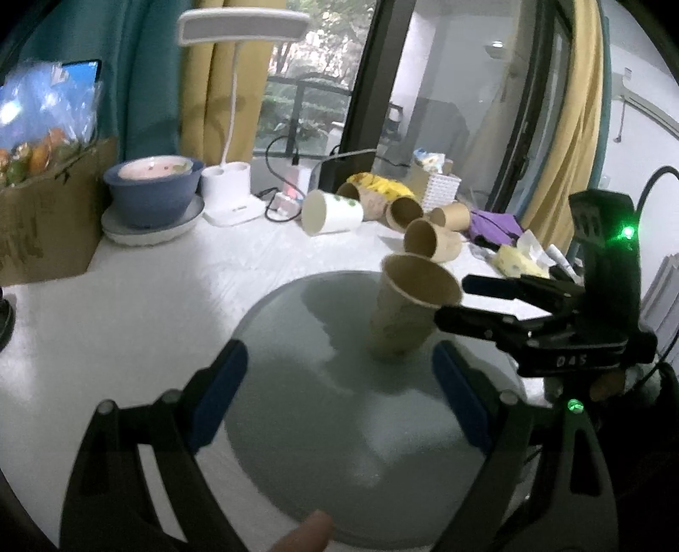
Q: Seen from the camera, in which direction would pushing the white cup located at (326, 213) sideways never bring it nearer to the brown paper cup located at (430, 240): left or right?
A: left
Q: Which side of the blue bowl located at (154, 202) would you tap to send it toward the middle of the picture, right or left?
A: left
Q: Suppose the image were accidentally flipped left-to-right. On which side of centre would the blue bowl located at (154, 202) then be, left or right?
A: right
